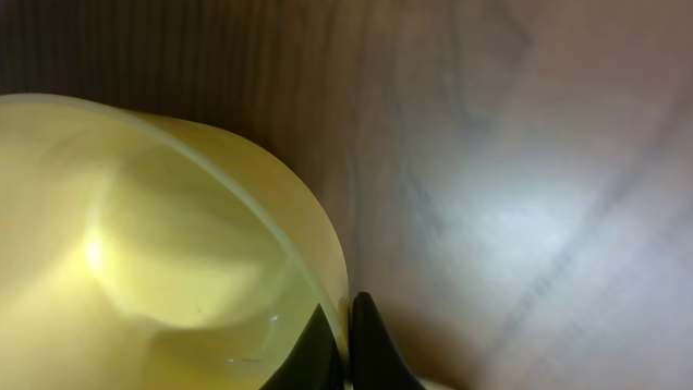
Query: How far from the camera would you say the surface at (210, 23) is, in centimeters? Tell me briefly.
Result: About 10.5cm.
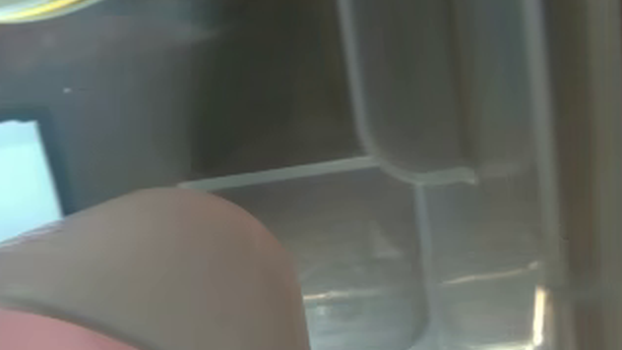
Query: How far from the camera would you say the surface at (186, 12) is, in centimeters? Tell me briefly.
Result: About 19.6cm.
